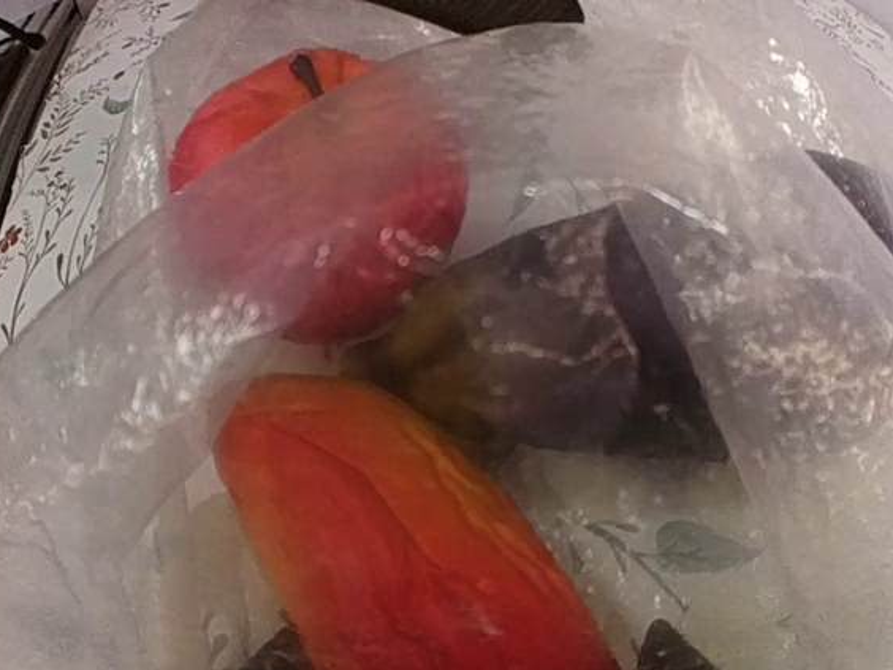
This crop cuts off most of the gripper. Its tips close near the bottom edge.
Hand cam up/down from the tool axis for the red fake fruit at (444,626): up
